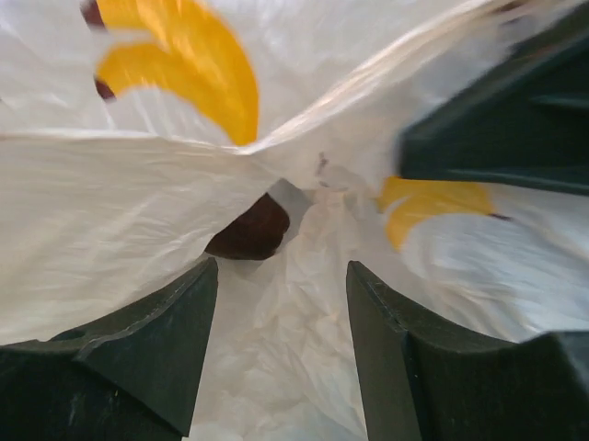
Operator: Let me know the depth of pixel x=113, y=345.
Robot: Approximately 67 millimetres.
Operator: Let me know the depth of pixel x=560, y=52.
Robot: Approximately 81 millimetres.
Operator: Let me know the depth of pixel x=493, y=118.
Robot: Approximately 90 millimetres.
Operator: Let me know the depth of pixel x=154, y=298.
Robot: Approximately 102 millimetres.
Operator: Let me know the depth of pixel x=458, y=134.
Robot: Approximately 93 millimetres.
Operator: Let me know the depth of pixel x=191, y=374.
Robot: Approximately 112 millimetres.
